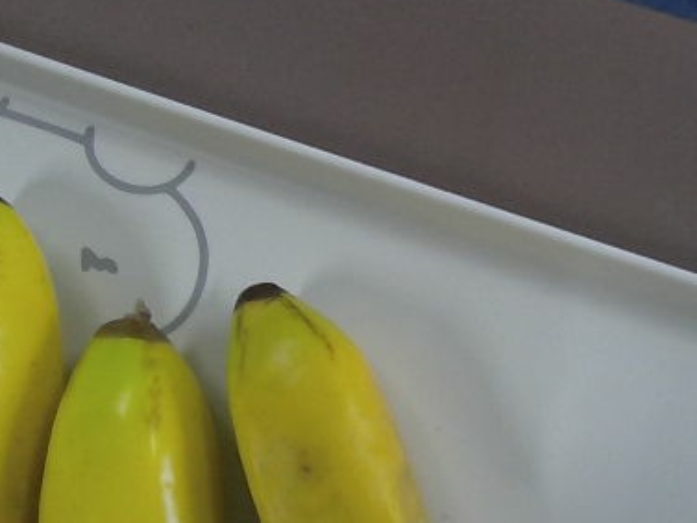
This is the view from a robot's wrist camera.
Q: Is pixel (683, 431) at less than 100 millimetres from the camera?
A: No.
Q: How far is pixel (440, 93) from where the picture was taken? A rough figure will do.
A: 225 millimetres.
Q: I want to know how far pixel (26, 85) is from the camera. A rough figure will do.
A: 237 millimetres.
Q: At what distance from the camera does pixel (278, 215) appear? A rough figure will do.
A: 226 millimetres.
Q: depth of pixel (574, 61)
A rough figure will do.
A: 221 millimetres.
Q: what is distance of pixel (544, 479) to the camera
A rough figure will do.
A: 208 millimetres.
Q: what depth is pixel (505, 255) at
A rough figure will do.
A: 215 millimetres.
